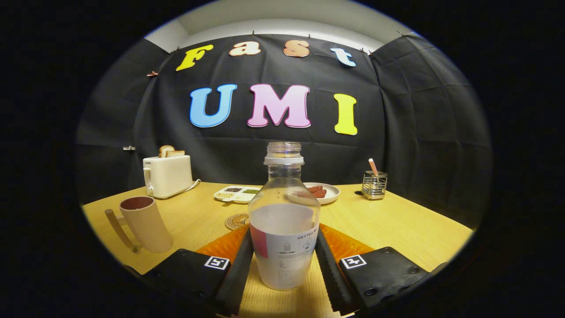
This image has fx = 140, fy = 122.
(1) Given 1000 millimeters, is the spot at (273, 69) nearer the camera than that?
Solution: Yes.
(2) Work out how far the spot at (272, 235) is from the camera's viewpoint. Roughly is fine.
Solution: Somewhere near 93 millimeters.
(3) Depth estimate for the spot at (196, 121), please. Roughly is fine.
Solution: It's roughly 721 millimeters from the lens.
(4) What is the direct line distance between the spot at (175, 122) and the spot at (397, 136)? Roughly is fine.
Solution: 1434 millimeters or so.
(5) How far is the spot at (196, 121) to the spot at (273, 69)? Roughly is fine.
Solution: That's roughly 597 millimeters.
